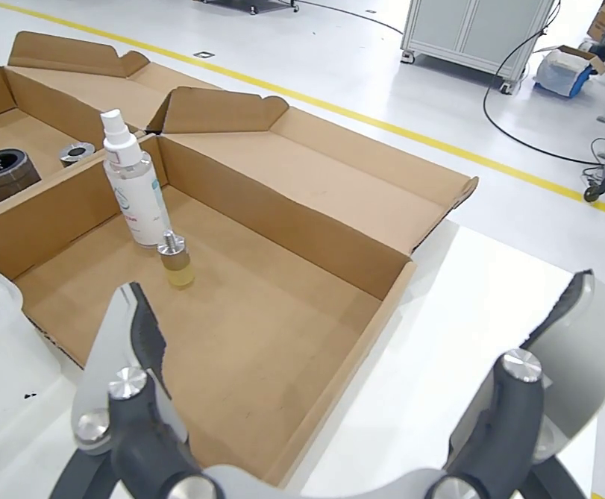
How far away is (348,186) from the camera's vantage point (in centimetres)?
43.7

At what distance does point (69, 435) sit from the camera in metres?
0.27

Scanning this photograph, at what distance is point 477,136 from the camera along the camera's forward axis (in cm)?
199.4

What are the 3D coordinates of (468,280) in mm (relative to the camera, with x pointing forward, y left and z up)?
(394, -190, -36)

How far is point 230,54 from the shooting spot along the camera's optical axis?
257.6 cm

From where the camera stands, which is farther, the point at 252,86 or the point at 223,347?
the point at 252,86

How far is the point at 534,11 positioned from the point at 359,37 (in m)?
1.57

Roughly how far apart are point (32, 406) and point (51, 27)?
3.47 metres

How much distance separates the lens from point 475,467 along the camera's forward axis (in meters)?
0.06

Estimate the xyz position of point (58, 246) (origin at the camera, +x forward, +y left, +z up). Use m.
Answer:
(0.386, 0.251, 0.003)

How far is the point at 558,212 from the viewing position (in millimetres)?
1533

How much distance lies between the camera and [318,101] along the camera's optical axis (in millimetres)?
2136

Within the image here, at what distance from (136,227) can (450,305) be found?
33.6 centimetres

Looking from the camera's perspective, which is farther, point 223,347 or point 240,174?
point 240,174

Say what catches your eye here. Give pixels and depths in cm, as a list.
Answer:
- spray bottle (133, 186): 34.2 cm

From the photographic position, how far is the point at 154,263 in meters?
0.38

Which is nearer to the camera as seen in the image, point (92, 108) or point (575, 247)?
point (92, 108)

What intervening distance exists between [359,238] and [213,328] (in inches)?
6.21
